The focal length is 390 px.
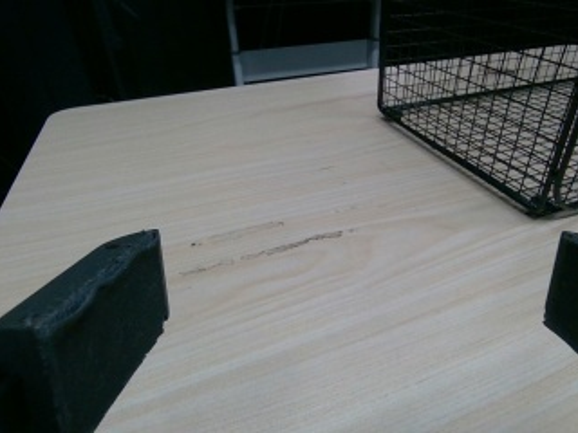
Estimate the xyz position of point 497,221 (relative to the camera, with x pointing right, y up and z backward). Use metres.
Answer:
(0.133, -0.003, -0.239)

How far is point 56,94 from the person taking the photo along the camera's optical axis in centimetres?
133.0

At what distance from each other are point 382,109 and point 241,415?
326 mm

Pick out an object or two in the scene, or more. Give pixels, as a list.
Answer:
- basket [553,109]

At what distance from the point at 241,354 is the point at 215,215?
11.8 cm

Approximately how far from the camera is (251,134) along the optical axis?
38.9 cm

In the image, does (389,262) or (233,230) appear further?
(233,230)

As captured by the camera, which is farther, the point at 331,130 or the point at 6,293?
the point at 331,130

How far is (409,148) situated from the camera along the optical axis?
335 millimetres

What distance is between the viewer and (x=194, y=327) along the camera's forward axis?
19.3 centimetres

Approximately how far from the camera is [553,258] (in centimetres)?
20.8

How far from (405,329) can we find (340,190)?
131mm

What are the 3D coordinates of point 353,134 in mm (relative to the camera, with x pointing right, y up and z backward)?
(62, 78, -371)

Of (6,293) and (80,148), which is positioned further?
(80,148)

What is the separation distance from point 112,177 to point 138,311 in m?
0.285

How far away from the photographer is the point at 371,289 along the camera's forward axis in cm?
20.2

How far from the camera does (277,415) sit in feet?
0.495

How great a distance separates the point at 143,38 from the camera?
58.93 inches
